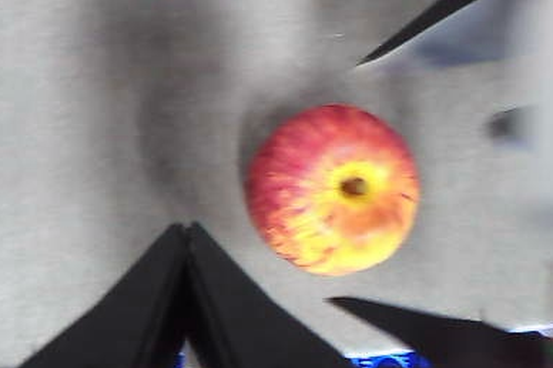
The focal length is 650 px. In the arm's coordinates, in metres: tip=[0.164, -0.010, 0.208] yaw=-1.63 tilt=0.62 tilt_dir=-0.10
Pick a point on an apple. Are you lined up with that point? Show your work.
Apple: at (334, 191)
Where the gripper would land if lowered vertically: (176, 278)
Gap right in the image ≈ 0.070 m
Gap up in the image ≈ 0.037 m
Image right, in the arm's axes = (cos(yaw), sin(yaw)) = (cos(-1.63), sin(-1.63)) = (-0.059, -0.998)
Image up, in the arm's axes = (-sin(yaw), cos(yaw)) = (0.998, -0.059)
Move = gap right * image right + gap up * image up = 0.070 * (-0.059, -0.998) + 0.037 * (0.998, -0.059) = (0.033, -0.072) m
Goal = tip + move = (0.164, -0.010) + (0.033, -0.072) = (0.197, -0.082) m
Length of the move = sqrt(0.033^2 + (-0.072)^2) = 0.079 m
Lined up (within 0.02 m)? 0.079 >= 0.02, so no
